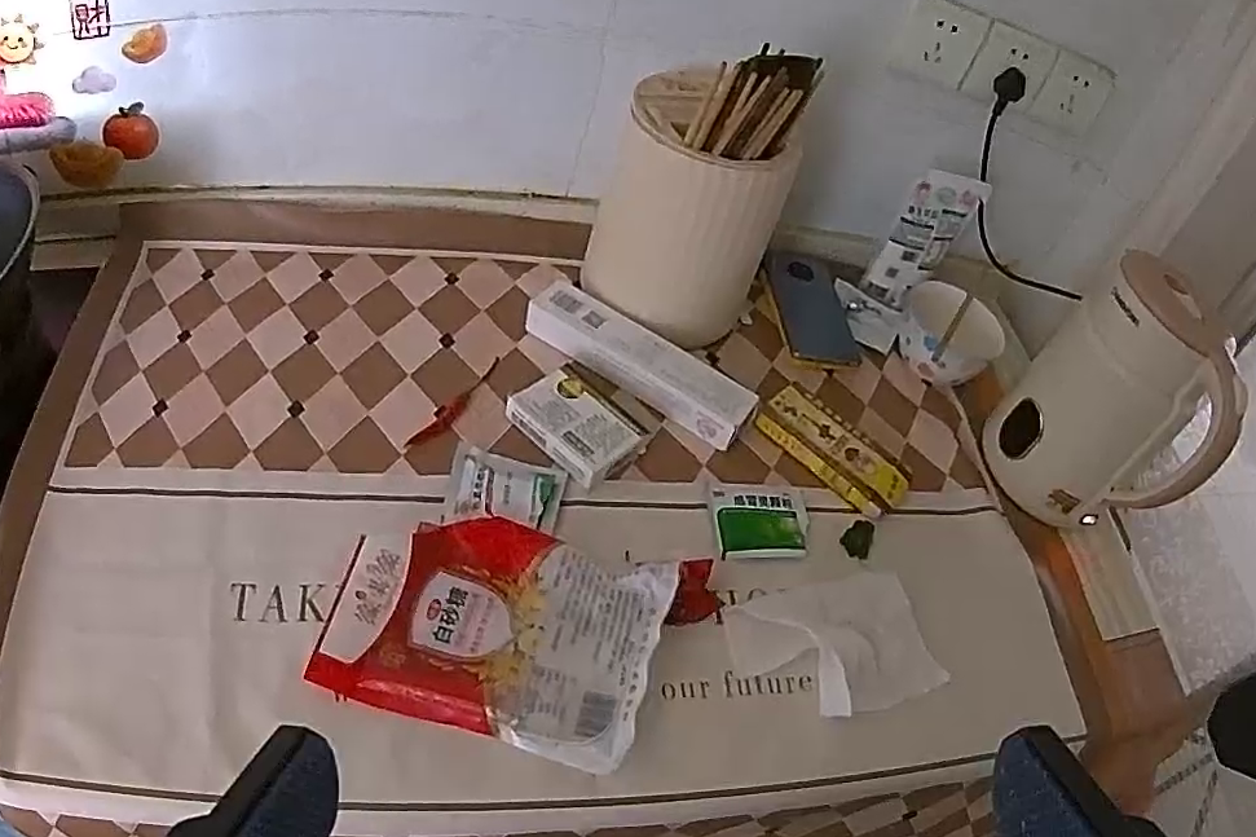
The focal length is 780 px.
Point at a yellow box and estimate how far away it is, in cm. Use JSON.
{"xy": [831, 443], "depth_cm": 63.1}
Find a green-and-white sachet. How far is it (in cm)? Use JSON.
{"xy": [505, 492], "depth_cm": 53.7}
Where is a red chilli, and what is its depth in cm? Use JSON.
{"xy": [439, 426], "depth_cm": 57.1}
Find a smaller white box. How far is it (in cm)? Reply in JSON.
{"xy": [571, 428], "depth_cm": 56.7}
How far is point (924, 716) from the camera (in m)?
0.518
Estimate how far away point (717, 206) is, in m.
0.544
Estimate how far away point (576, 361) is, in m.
0.625
